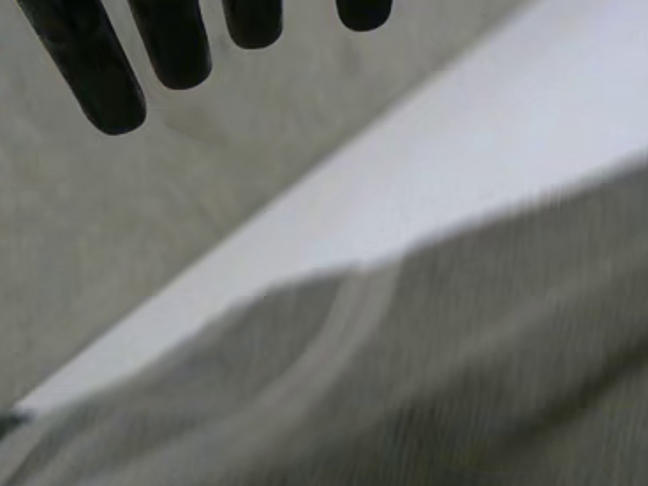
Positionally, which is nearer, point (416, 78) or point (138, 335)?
point (138, 335)

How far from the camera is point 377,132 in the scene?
0.711 meters

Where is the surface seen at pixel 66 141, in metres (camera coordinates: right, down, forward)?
(-0.218, -0.085, 0.608)

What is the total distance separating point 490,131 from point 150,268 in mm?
331

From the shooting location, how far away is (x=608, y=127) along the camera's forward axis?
1.375 feet

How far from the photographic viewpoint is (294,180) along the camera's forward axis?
0.714m

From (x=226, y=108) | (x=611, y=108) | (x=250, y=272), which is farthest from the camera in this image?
(x=226, y=108)

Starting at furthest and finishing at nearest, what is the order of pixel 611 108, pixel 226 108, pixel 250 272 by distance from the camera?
1. pixel 226 108
2. pixel 250 272
3. pixel 611 108

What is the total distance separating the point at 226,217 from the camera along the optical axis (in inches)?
26.85

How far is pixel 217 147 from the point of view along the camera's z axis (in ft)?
2.203

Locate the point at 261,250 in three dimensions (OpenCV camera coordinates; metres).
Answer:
(-0.052, 0.007, 0.589)

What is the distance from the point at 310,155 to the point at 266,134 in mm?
52

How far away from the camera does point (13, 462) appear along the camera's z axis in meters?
0.287

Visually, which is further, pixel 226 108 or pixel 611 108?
pixel 226 108

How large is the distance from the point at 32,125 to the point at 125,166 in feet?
0.265

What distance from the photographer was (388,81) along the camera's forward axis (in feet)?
2.475

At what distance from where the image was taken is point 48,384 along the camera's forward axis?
1.983ft

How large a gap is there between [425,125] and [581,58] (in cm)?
14.9

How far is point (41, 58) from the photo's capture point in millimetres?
594

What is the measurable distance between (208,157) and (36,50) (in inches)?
6.60

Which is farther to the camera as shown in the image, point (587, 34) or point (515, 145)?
point (587, 34)

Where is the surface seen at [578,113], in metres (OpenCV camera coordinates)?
(0.174, -0.088, 0.463)

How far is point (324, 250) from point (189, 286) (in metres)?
0.162
